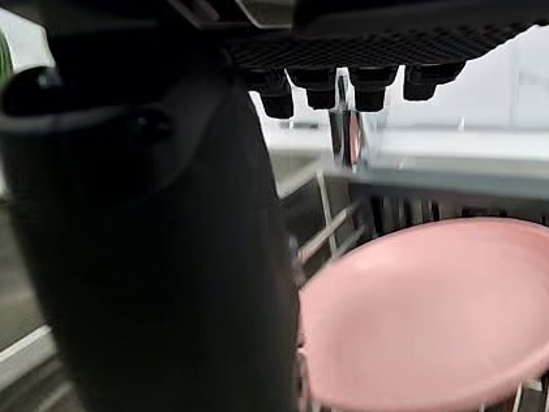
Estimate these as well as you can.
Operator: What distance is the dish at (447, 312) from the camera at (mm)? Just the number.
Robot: 274
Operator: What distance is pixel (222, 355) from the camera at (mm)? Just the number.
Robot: 65
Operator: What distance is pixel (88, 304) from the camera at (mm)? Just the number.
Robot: 58
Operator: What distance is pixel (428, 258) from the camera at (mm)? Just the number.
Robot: 320
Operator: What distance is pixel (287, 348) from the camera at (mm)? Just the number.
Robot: 76
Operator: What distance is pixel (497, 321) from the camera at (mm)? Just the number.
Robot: 242
